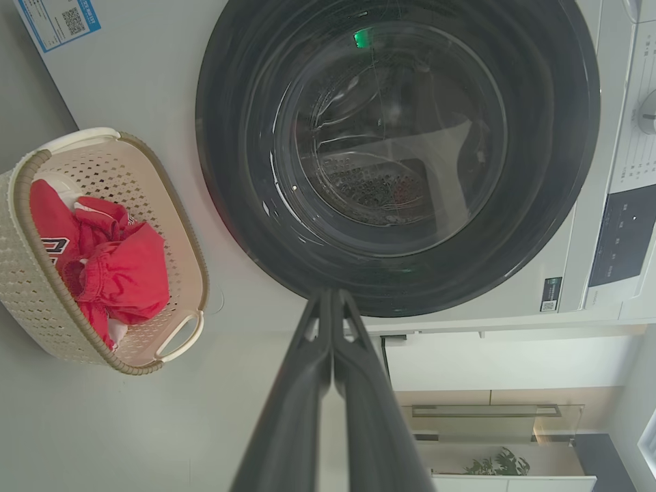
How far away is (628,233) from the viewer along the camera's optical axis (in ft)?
1.465

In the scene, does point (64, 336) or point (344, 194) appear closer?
point (64, 336)

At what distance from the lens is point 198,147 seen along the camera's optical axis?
444 millimetres

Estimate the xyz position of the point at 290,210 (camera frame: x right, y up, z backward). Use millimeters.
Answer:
(-55, 52, -497)

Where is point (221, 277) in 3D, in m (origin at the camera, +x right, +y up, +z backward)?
(-0.185, -0.056, -0.579)

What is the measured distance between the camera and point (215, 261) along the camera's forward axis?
0.563 metres

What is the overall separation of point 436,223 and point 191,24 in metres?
0.409

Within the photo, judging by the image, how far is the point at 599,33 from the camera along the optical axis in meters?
0.349

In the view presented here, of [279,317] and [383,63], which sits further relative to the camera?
[279,317]

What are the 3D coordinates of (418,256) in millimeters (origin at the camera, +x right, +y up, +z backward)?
(136, -17, -501)

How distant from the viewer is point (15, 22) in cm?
40.0

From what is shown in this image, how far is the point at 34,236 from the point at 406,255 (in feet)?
1.446

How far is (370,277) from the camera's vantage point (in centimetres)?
50.6

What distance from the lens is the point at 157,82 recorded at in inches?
17.41

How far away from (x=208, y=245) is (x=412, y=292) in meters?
0.332

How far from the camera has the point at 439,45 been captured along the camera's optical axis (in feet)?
1.321

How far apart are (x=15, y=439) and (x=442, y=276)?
24.08 inches

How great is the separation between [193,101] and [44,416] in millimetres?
485

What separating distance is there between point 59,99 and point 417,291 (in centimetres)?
57.9

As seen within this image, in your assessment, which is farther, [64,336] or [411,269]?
[411,269]

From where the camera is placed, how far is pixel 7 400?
1.284 ft
